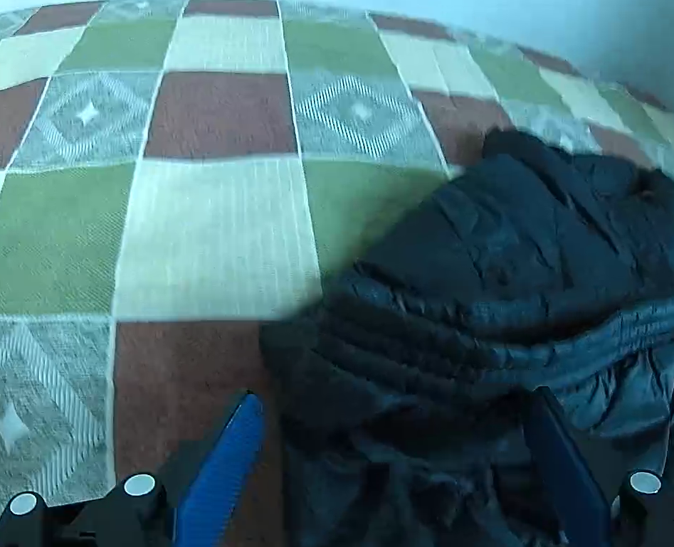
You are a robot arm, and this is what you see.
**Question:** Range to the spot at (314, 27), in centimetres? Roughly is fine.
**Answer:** About 38 centimetres

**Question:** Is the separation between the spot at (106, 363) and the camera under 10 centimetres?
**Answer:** Nope

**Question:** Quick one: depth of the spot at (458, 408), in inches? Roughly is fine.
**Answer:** About 6 inches

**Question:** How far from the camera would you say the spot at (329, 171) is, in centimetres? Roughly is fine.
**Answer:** About 26 centimetres

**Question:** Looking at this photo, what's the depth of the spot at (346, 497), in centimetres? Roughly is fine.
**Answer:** About 14 centimetres

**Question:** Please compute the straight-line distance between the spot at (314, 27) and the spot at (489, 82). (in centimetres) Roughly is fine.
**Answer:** About 18 centimetres

